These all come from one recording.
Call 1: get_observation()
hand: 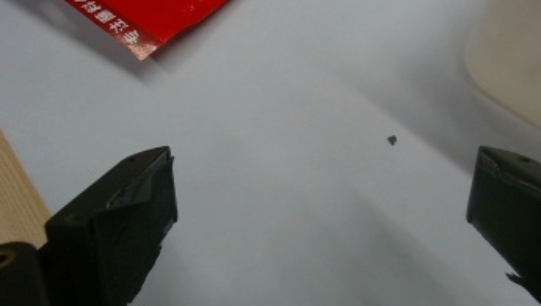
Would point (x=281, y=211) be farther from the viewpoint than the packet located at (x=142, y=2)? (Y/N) N
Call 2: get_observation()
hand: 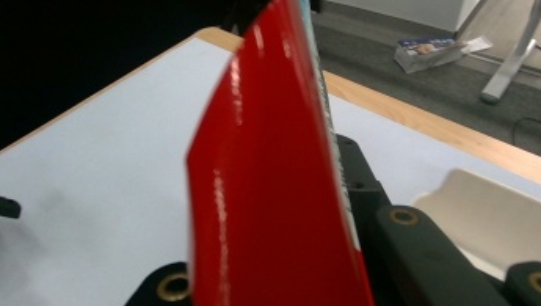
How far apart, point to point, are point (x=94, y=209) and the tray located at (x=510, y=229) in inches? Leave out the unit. 16.8
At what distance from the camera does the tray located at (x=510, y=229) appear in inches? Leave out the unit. 10.5
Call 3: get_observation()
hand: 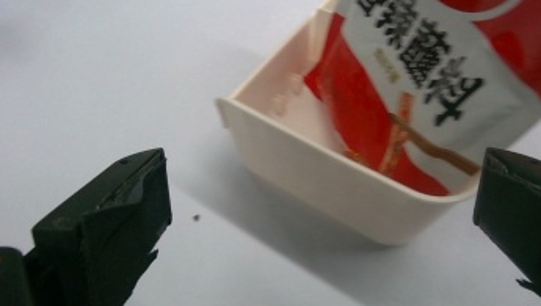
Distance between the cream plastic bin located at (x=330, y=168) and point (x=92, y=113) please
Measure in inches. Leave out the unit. 8.8
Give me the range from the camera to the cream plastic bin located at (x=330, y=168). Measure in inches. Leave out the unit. 6.1
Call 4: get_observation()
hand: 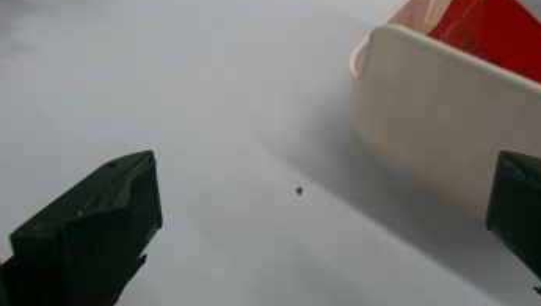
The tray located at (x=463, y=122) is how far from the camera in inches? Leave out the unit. 5.1
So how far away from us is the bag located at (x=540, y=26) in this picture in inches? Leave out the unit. 5.9
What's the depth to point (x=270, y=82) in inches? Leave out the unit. 9.4
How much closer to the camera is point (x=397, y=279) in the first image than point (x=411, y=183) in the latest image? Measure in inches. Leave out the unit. 2.5
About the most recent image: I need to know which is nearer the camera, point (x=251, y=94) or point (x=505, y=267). point (x=505, y=267)
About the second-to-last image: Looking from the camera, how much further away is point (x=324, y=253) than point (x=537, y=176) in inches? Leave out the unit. 5.7
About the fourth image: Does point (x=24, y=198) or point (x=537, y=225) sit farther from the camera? point (x=24, y=198)
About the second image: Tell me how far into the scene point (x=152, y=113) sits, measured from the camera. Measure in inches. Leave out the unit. 20.0
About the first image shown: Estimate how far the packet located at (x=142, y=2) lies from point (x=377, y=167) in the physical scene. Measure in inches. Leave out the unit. 5.9
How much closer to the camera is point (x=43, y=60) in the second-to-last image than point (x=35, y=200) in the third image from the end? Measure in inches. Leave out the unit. 4.0
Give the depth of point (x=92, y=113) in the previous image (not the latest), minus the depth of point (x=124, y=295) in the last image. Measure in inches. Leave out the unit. 4.7
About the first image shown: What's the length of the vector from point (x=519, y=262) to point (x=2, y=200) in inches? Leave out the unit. 7.4
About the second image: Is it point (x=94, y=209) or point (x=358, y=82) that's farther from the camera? point (x=358, y=82)
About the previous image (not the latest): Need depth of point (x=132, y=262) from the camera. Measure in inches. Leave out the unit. 3.0
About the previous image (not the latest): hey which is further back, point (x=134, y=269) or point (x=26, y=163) point (x=26, y=163)
